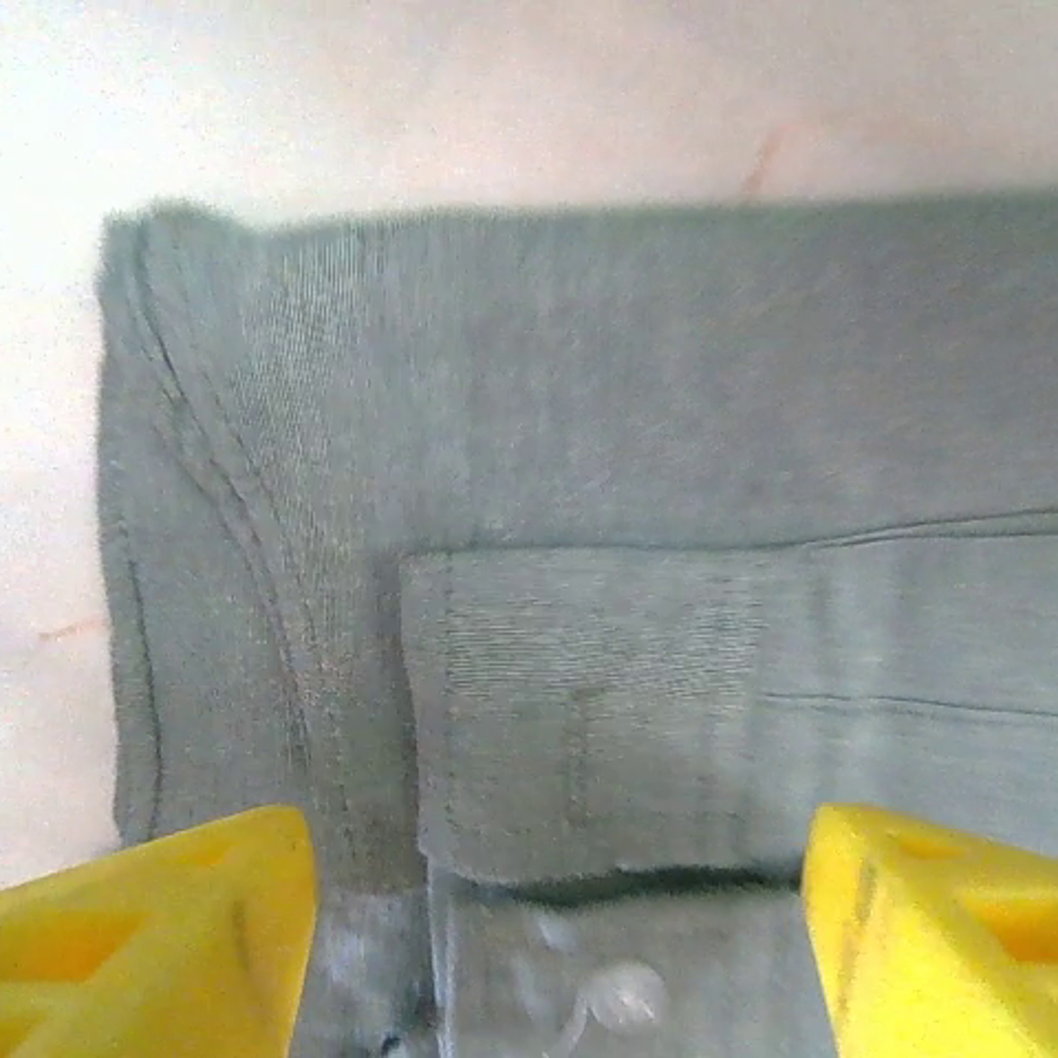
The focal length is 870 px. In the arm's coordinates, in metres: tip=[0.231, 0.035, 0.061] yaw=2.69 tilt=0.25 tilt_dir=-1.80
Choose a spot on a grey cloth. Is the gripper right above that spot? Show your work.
Grey cloth: at (344, 397)
Where the gripper would land: (571, 697)
Gap right in the image ≈ -0.033 m
Gap up in the image ≈ 0.046 m
Image right, in the arm's axes = (cos(yaw), sin(yaw)) = (cos(2.69), sin(2.69)) = (-0.900, 0.436)
Image up, in the arm's axes = (-sin(yaw), cos(yaw)) = (-0.436, -0.900)
Move = gap right * image right + gap up * image up = -0.033 * (-0.900, 0.436) + 0.046 * (-0.436, -0.900) = (0.010, -0.056) m
Goal = tip + move = (0.231, 0.035) + (0.010, -0.056) = (0.241, -0.021) m
Distance to move = sqrt(0.010^2 + (-0.056)^2) = 0.057 m
Lined up (within 0.02 m)? 0.057 >= 0.02, so no
